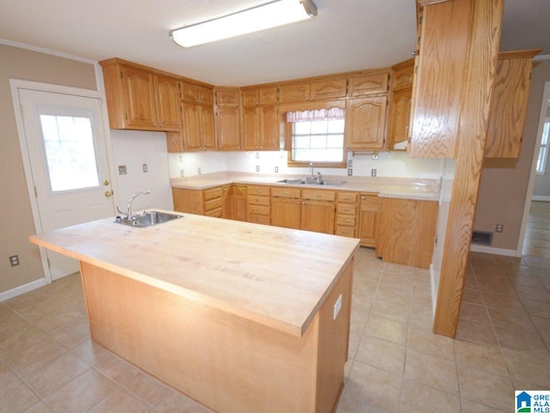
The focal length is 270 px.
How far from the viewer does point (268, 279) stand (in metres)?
1.21

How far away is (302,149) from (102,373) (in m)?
3.96

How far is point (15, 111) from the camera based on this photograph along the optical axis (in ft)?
8.41

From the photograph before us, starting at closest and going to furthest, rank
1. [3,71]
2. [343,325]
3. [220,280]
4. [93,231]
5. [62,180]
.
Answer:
[220,280] → [343,325] → [93,231] → [3,71] → [62,180]

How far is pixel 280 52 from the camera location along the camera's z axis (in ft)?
9.79

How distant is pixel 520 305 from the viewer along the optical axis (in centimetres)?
264

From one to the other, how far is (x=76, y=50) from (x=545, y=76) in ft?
17.4

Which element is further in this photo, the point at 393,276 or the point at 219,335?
the point at 393,276

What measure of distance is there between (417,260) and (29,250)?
436 cm

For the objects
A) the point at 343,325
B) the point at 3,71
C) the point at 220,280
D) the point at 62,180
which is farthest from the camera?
the point at 62,180

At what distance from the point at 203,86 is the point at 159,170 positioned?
4.92 feet

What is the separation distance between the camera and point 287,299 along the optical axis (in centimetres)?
105

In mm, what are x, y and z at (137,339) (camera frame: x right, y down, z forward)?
(-900, 873, 1759)

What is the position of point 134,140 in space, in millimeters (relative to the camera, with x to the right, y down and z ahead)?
(-1926, -905, 3657)

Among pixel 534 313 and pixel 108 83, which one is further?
pixel 108 83

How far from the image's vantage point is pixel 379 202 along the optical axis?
144 inches

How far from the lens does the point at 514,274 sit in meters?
3.26

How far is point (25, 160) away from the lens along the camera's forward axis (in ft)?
8.73

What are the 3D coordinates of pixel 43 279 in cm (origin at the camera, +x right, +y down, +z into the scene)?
(-255, 80, 291)

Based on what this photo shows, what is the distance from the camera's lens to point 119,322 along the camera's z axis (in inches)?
71.6

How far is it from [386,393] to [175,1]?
2.93 metres

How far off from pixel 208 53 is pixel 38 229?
2617 mm

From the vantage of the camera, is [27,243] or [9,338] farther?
[27,243]
